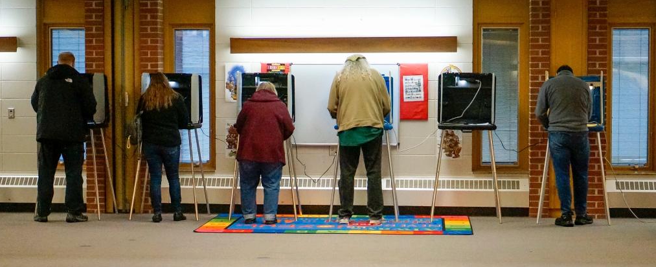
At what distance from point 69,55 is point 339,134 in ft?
8.74

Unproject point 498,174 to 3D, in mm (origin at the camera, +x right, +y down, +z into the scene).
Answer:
(1754, 422, 8143)

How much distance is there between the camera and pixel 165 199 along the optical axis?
8342 millimetres

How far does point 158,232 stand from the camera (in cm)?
688

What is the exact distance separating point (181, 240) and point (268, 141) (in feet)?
4.19

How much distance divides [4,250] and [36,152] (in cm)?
288

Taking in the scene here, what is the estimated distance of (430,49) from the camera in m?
8.04

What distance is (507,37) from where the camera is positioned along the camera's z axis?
8143 millimetres

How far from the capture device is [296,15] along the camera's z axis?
830 cm

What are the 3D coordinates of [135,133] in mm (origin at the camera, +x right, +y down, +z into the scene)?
(-1802, -3, 7431)

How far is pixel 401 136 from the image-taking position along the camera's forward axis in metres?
8.21

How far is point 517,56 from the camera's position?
8.15m

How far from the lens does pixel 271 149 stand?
7191mm

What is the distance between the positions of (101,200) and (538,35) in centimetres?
477

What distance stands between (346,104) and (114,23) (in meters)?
2.75

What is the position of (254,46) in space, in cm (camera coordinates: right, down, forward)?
(-76, -90, 822)

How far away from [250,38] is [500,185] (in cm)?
298

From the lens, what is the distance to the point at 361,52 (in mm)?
8149
